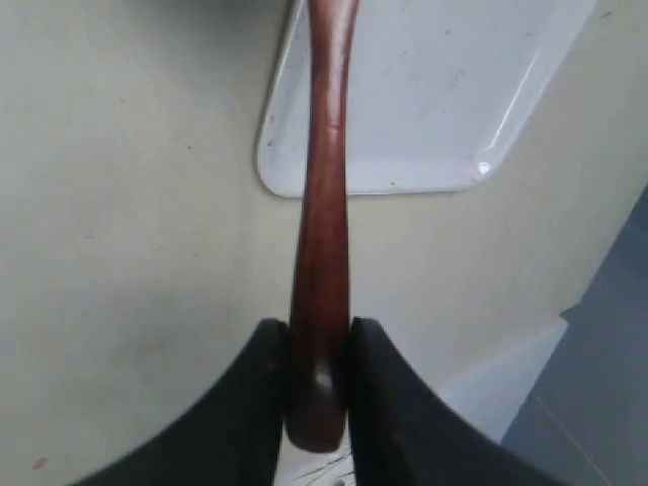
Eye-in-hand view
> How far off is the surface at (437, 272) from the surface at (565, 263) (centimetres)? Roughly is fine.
Straight line: 22 cm.
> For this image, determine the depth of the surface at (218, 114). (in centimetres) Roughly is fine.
Roughly 24 cm.
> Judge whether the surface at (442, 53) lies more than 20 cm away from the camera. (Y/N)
Y
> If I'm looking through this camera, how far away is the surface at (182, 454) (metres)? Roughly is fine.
Close to 0.07 m.
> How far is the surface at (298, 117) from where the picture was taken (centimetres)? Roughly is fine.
That's 26 cm.
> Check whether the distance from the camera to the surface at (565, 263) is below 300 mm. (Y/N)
N
